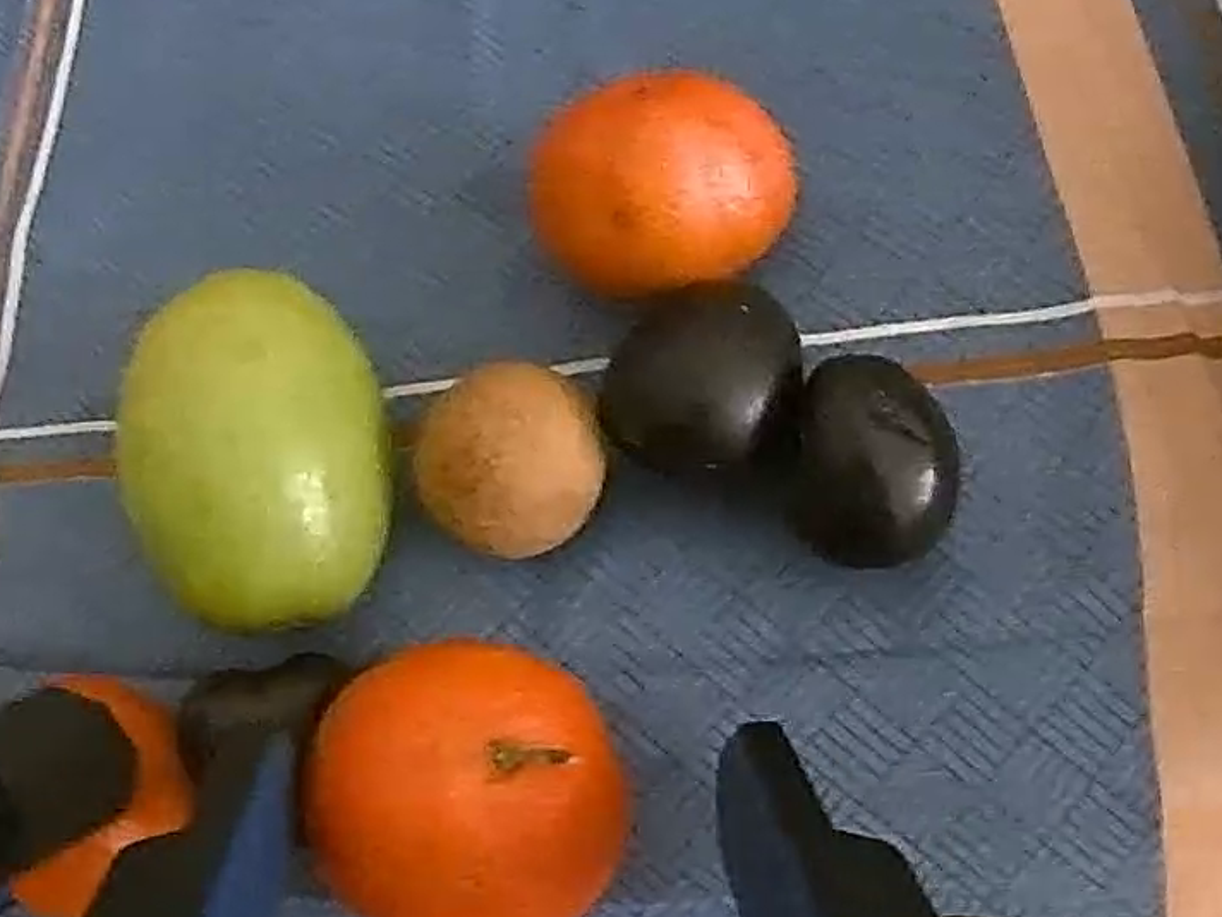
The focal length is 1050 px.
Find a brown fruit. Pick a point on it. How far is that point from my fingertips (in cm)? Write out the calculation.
Where the fingertips would meet: at (507, 767), depth ≈ 12.9 cm
Brown fruit: at (507, 464), depth ≈ 13.4 cm
Ahead = object depth - fingertip depth = 13.4 - 12.9 = 0.5 cm
Right of the fingertips ≈ 0.0 cm
Down from the fingertips ≈ -3.8 cm
Total distance = sqrt(ahead^2 + right^2 + down^2) = sqrt(0.5^2 + 0.0^2 + (-3.8)^2) = 3.8 cm
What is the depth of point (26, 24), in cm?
22.2
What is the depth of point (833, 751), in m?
0.130
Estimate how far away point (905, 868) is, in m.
0.088
